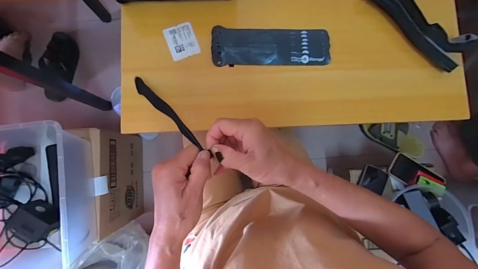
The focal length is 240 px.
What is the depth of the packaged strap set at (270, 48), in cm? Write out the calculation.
Endpoints: (210, 45), (330, 45)
Physical size: about 20.3 cm
Size in pixels = 330 - 210 = 120 px
Distance from the camera = focal length * physical size / size in pixels = 240 * 20.3 / 120 = 40.6 cm
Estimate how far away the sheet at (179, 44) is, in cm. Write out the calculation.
Endpoints: (175, 25), (187, 57)
Physical size: about 5.8 cm
Size in pixels = sqrt((187 - 175)^2 + (57 - 25)^2) = 34 px
Distance from the camera = focal length * physical size / size in pixels = 240 * 5.8 / 34 = 40.9 cm
